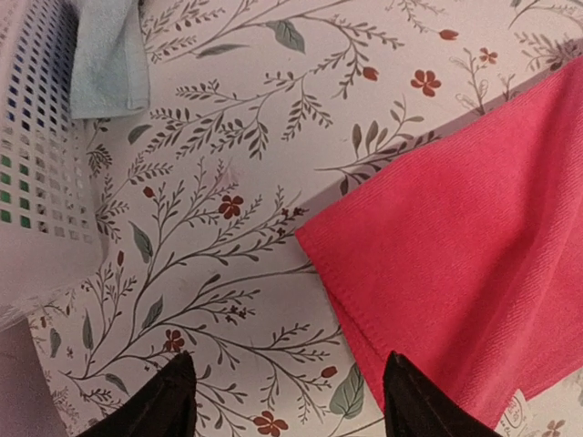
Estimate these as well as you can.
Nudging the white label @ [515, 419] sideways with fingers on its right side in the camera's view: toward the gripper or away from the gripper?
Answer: Toward the gripper.
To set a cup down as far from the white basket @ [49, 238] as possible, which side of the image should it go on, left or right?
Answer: Right.
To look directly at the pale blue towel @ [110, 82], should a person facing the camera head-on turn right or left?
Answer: Right.
